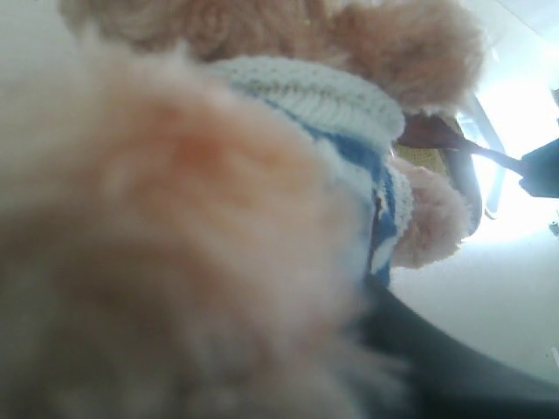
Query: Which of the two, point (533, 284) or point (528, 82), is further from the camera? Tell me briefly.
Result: It's point (528, 82).
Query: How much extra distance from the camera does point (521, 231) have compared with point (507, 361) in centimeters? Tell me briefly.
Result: Point (521, 231) sits 16.8 centimetres further back.
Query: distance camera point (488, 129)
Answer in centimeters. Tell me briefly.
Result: The camera is 65.7 centimetres from point (488, 129).
